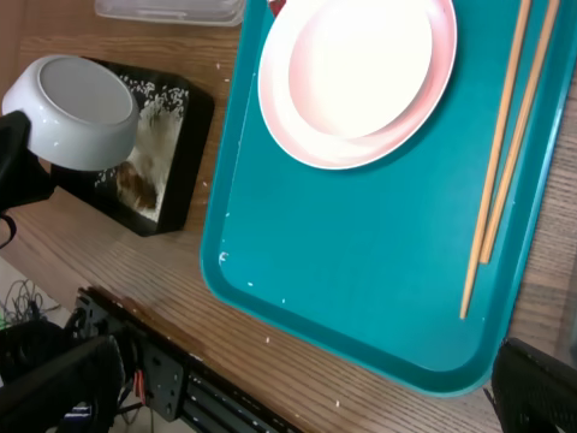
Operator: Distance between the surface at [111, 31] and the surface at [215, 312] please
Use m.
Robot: Around 0.450 m
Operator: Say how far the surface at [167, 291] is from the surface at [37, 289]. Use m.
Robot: Around 0.347 m
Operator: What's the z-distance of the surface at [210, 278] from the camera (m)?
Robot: Around 0.421 m
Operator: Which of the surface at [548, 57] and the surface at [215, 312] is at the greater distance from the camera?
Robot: The surface at [215, 312]
